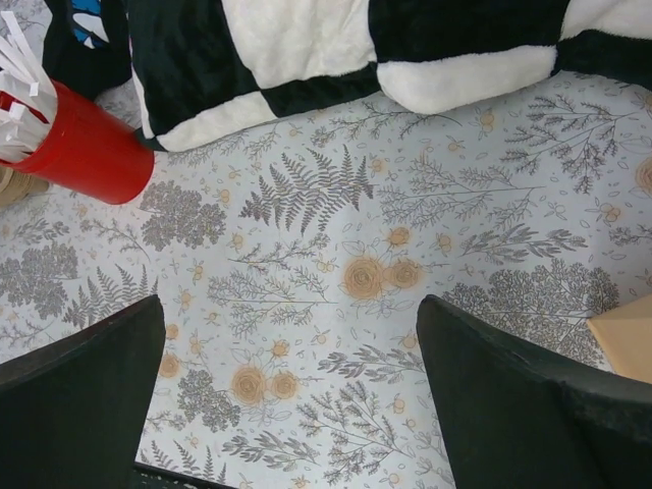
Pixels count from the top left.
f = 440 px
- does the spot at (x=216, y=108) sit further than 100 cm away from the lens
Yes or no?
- No.
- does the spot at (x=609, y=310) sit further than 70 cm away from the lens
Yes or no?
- No.
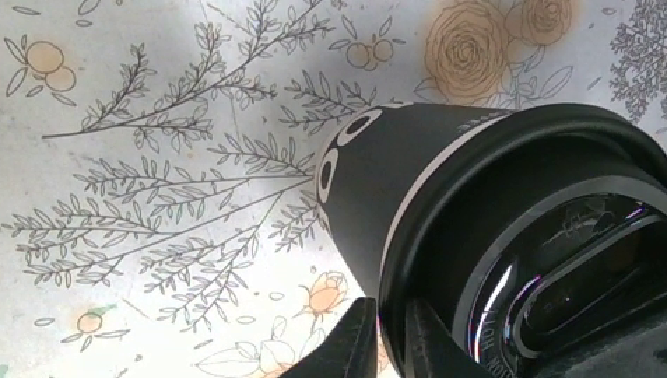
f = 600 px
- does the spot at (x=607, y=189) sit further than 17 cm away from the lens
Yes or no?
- No.
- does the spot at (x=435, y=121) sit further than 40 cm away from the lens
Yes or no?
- No.
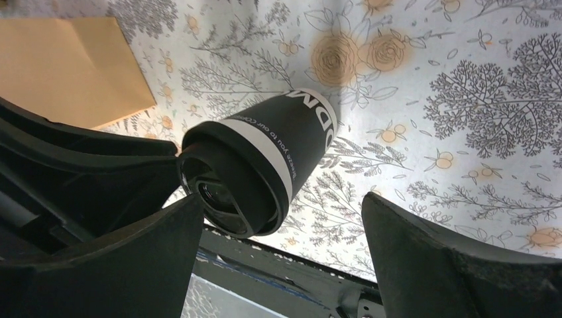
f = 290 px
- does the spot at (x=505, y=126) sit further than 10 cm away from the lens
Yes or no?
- Yes.
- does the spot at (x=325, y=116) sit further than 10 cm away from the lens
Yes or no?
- Yes.
